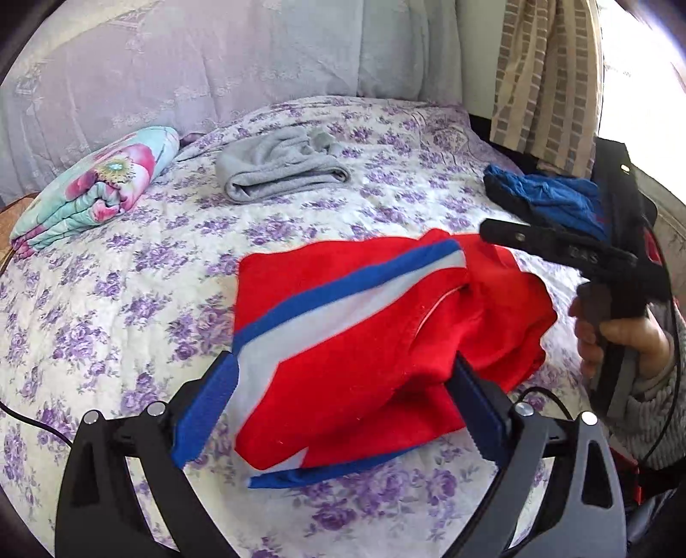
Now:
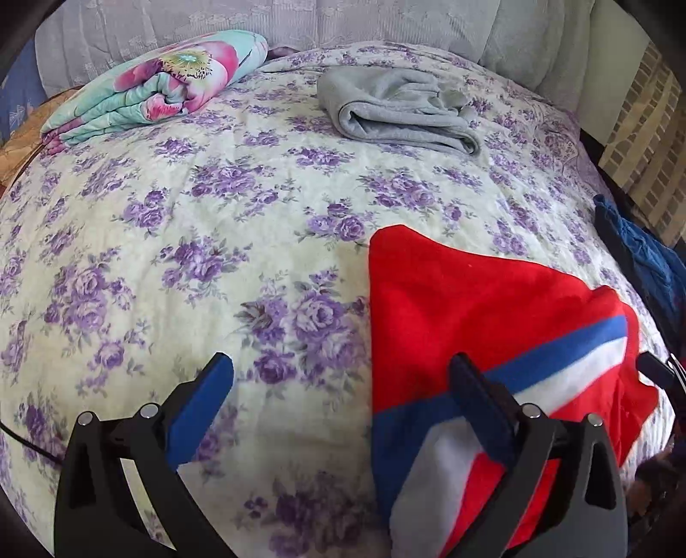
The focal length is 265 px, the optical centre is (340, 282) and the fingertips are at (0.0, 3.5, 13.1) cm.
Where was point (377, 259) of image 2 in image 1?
[240, 277]
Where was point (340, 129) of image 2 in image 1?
[230, 199]
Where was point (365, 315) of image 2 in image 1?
[237, 312]
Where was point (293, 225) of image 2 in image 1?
[197, 274]
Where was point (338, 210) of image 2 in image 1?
[225, 258]
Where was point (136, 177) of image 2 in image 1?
[97, 266]
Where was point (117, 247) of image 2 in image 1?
[94, 310]
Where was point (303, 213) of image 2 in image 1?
[203, 265]
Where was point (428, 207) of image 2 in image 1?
[290, 236]
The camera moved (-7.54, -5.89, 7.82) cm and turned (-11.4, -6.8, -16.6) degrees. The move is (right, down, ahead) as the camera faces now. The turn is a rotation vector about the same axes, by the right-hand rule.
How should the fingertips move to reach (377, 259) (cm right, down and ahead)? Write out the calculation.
In image 1: (240, 277)
Lens distortion: too large to triangulate
Depth ≈ 15.5 cm
Right of the camera = (x - centre x) * depth / focal length = (377 - 340) * 15.5 / 265 = 2.2 cm
Down from the camera = (y - centre y) * depth / focal length = (259 - 282) * 15.5 / 265 = -1.3 cm
From the fingertips = (right, down, depth) - fingertips = (2.2, -1.3, 15.5) - (0.0, 3.5, 13.1) = (2.2, -4.8, 2.4) cm
Would the fingertips close on that exact spot? no
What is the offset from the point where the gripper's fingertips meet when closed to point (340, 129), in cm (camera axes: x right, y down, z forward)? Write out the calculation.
In image 1: (230, 199)
Lens distortion: too large to triangulate
Depth ≈ 27.9 cm
Right of the camera ≈ 0.0 cm
Down from the camera ≈ -18.3 cm
From the fingertips = (right, down, depth) - fingertips = (0.0, -18.3, 27.9) - (0.0, 3.5, 13.1) = (0.0, -21.8, 14.8) cm
Would the fingertips close on that exact spot? no
